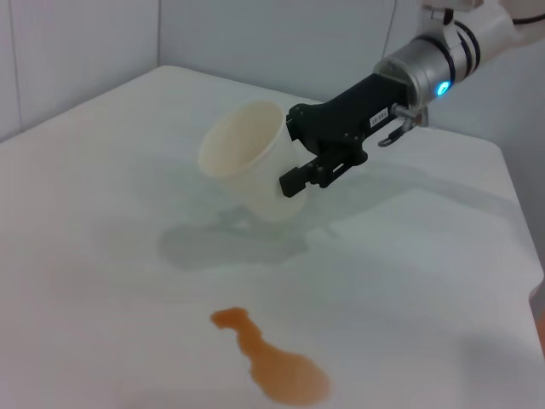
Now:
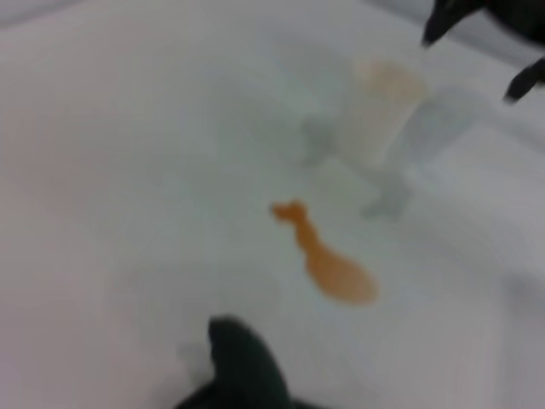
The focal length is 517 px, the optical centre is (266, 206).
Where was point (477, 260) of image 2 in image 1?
[426, 328]
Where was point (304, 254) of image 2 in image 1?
[250, 361]
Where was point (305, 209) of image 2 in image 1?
[244, 314]
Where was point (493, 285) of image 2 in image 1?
[447, 351]
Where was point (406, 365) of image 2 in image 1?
out of view
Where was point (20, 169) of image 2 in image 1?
out of view
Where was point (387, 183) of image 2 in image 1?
[325, 268]
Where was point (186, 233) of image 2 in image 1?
[122, 367]
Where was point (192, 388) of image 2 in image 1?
out of view
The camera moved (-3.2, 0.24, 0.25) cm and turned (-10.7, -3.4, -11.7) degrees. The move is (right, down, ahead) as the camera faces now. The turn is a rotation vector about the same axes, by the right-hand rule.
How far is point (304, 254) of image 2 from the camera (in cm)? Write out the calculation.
Same point in image 1: (250, 361)
Lens distortion: small
Corrected for the turn = (250, 361) rotated by (10.7, 3.4, 11.7) degrees = (260, 258)
Parallax in x = 260 - 304 = -44 px
Pixels from centre = 260 - 266 = -6 px
Depth = (focal length * move right - pixels from centre * move ahead) / parallax = (517 * (-3.2) - (-6) * 0.25) / (-44) = (-1654.4 - (-1.5)) / (-44) = -1652.9 / (-44) = 37.6 cm
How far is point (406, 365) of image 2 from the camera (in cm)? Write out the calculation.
Same point in image 1: out of view, so can't triangulate
Depth: about 33.2 cm
